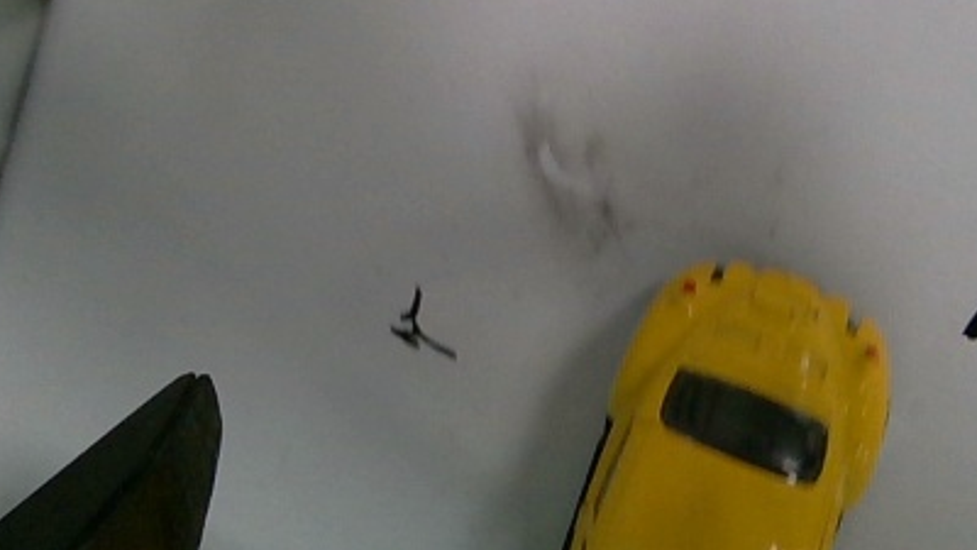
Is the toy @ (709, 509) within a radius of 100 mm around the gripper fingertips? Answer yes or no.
yes
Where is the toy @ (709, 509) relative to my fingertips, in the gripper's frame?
right by 23 mm; down by 52 mm; forward by 28 mm
